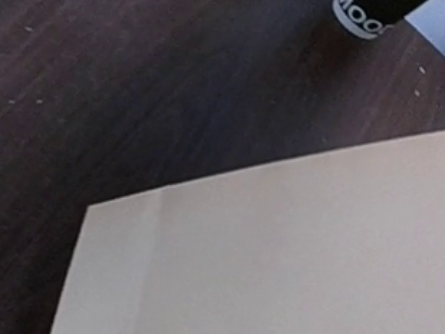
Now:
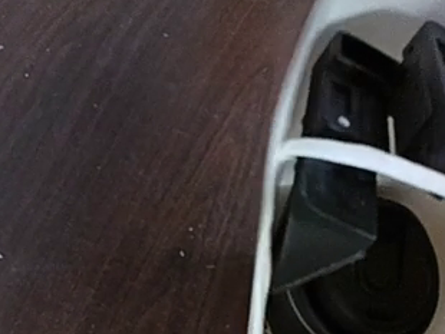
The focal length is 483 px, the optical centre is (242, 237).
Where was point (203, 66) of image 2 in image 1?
[164, 24]
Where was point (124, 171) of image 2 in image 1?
[40, 113]
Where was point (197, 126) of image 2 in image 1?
[141, 87]
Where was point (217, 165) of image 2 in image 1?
[154, 137]
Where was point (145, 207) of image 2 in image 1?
[56, 164]
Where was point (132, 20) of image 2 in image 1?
out of view
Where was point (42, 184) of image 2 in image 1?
out of view
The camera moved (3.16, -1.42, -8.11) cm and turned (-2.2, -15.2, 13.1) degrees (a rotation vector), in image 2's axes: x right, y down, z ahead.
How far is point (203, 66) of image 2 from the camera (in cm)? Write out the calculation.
Same point in image 1: (164, 24)
Lens distortion: too large to triangulate
Estimated depth ≈ 44.4 cm
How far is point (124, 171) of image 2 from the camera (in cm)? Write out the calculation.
Same point in image 1: (40, 113)
Lens distortion: too large to triangulate
Estimated depth ≈ 39.7 cm
